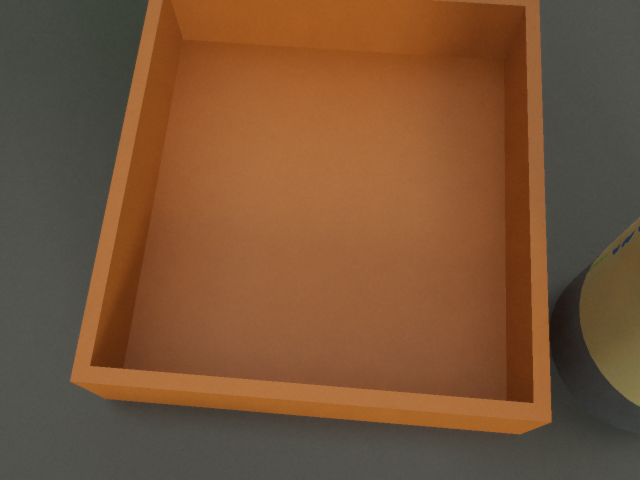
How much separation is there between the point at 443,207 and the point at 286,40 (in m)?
0.116

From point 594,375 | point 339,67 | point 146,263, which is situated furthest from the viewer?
point 339,67

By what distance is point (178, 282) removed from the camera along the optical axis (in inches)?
12.52

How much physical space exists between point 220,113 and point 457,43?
0.121 m

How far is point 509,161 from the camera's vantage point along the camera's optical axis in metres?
0.327

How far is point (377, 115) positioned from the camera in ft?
1.139

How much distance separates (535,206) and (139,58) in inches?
7.07

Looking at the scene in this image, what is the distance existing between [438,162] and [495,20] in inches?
2.76

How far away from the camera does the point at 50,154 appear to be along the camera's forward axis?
34.5cm

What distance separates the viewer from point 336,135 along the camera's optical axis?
13.52 inches

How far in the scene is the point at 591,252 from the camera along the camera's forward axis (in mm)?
324

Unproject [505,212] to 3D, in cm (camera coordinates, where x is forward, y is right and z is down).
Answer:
(32.8, 8.5, -1.3)

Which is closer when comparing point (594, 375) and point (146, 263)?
point (594, 375)

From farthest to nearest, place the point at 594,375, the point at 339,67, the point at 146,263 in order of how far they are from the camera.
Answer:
the point at 339,67 > the point at 146,263 > the point at 594,375

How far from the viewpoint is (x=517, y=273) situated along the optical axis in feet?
0.971

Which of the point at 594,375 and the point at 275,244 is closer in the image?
the point at 594,375

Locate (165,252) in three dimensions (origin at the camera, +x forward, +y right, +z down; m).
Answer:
(0.323, -0.070, 0.006)

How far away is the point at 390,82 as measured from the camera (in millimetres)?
354

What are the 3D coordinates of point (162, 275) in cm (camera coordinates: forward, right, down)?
(31.9, -7.1, 1.6)

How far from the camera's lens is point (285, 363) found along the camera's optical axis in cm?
30.5

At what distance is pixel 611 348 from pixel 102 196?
230 mm

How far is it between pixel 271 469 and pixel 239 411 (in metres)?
0.027
